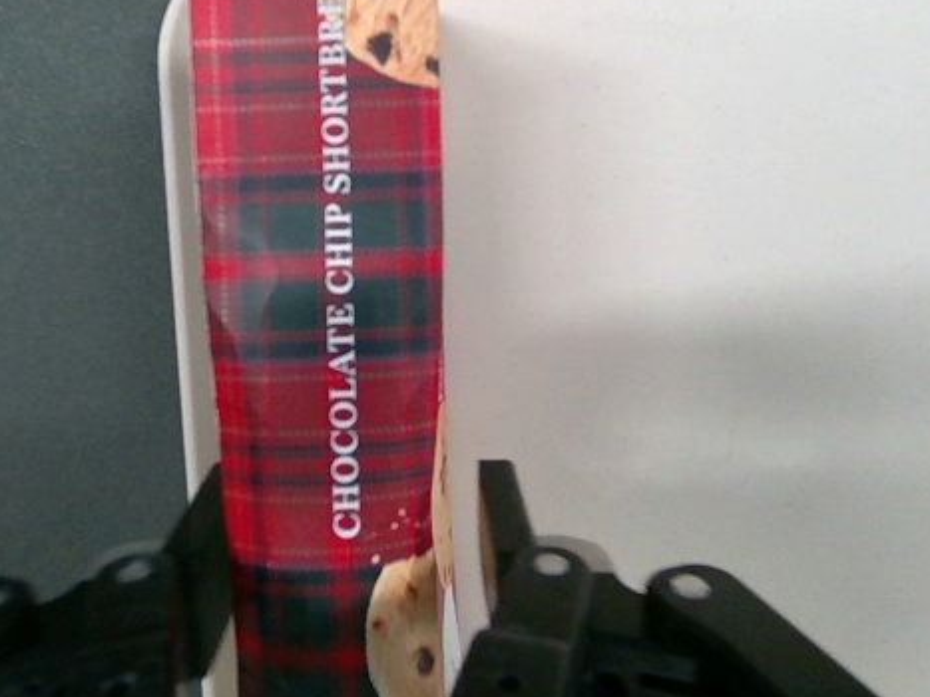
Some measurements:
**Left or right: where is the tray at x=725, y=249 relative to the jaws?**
Pretty sure it's right.

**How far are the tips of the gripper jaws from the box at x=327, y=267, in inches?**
The fingertips are 2.7 in from the box at x=327, y=267.

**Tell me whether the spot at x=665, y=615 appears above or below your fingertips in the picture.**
In the picture, the spot at x=665, y=615 is below the fingertips.

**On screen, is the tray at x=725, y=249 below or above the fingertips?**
In the camera image, the tray at x=725, y=249 is above the fingertips.

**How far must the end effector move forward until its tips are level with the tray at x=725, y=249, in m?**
0.053 m.

